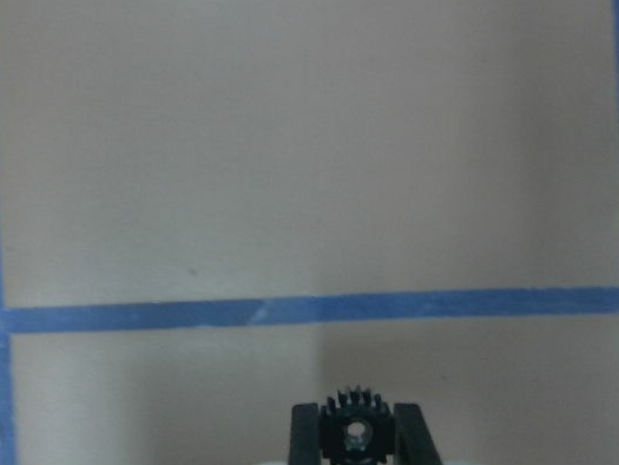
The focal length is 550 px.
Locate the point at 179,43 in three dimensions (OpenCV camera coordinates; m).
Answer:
(-0.049, -0.071, 0.208)

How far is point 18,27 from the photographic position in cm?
21.2

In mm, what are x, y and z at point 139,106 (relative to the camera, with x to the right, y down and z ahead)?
(-64, -48, 209)

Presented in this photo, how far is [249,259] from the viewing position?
0.673 ft

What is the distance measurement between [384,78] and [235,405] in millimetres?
134

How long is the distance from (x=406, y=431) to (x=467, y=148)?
0.110 metres

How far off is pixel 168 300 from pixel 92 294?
0.096 feet

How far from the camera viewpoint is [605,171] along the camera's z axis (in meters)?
0.197

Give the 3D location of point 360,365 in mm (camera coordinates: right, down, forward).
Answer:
(19, 49, 202)

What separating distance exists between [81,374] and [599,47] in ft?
0.746

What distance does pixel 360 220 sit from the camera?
203 mm

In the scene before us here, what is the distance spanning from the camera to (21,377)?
0.690 ft

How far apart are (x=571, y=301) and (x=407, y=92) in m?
0.097

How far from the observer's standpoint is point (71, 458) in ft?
0.685

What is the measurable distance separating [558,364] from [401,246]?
7.1 centimetres

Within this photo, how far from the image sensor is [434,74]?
202mm

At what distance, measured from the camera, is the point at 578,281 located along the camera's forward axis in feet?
0.648

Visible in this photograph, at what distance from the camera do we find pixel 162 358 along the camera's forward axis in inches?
8.14
